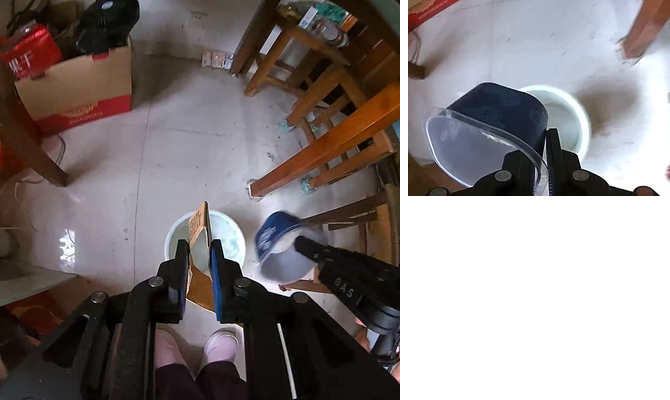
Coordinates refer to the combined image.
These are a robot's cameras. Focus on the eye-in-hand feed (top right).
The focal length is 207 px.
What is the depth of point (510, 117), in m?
0.108
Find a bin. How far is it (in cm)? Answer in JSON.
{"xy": [572, 111], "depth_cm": 37.8}
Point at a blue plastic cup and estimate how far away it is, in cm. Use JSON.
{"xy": [502, 111], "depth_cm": 11.1}
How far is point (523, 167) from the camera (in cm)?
8.9
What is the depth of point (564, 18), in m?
0.589
